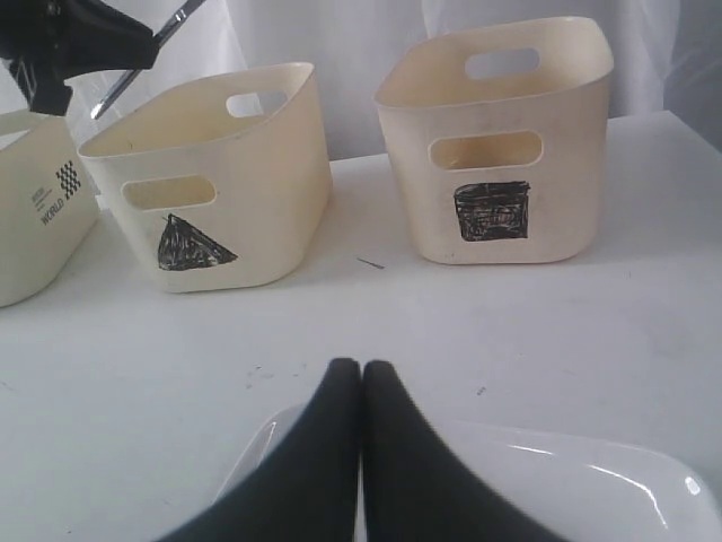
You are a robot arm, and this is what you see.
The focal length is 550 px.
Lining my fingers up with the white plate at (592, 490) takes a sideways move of 0.130 meters to the right.
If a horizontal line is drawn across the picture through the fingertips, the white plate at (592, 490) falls below it.
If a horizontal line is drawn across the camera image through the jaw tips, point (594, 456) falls below it.
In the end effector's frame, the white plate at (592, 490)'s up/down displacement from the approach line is 0.157 meters down.
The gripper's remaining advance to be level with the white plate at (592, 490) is 0.140 meters.
